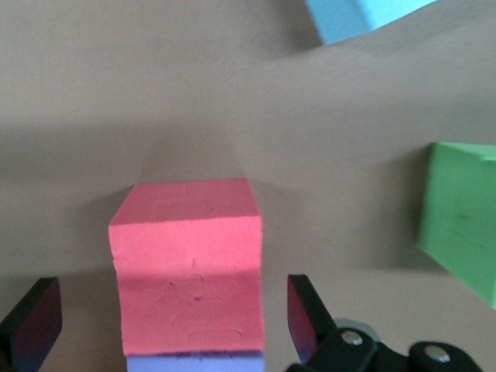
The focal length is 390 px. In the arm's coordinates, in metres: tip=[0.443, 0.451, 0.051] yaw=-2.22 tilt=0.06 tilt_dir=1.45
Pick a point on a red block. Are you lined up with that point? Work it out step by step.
Red block: pixel (189, 272)
Spot straight below the gripper: (174, 282)
Error right in the image ~ 0.008 m
Error up in the image ~ 0.010 m
Image right, in the arm's axes = (cos(yaw), sin(yaw)) = (cos(-2.22), sin(-2.22)) = (-0.605, -0.797)
Image up, in the arm's axes = (-sin(yaw), cos(yaw)) = (0.797, -0.605)
Move = error right * image right + error up * image up = 0.008 * (-0.605, -0.797) + 0.010 * (0.797, -0.605) = (0.003, -0.012) m
New position = tip + move = (0.443, 0.451) + (0.003, -0.012) = (0.446, 0.439) m
Distance to move = sqrt(0.003**2 + (-0.012)**2) = 0.012 m
Lined up (within 0.02 m)? 0.012 < 0.02, so yes
